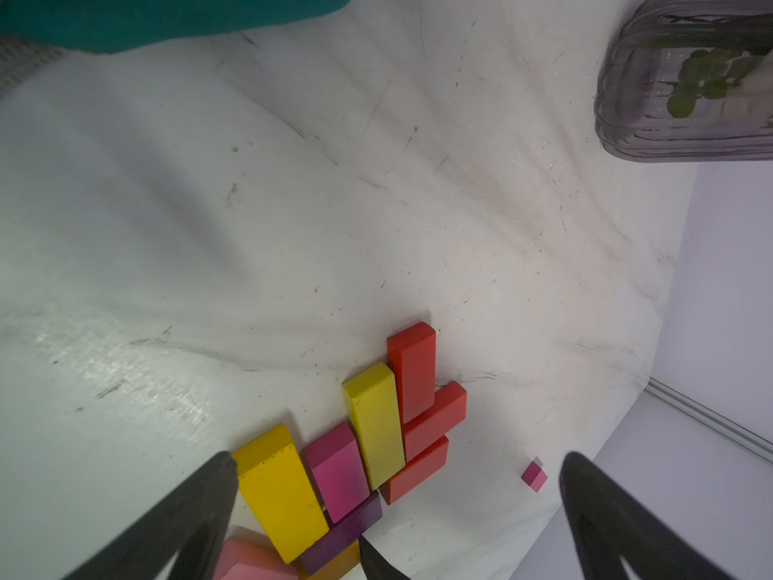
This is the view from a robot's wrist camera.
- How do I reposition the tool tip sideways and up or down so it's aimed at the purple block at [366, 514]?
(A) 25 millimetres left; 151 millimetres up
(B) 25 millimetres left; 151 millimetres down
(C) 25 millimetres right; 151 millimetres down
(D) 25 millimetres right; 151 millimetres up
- (B)
